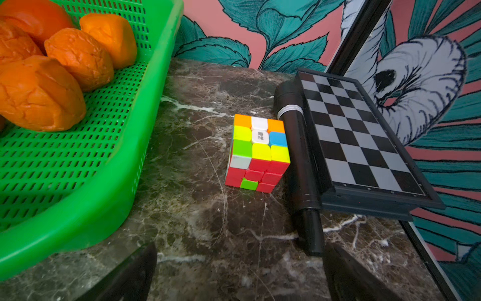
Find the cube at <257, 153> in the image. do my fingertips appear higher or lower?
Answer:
lower
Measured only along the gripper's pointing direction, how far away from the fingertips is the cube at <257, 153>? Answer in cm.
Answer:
7.8
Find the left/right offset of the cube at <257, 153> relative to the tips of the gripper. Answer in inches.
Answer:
right: 0.6
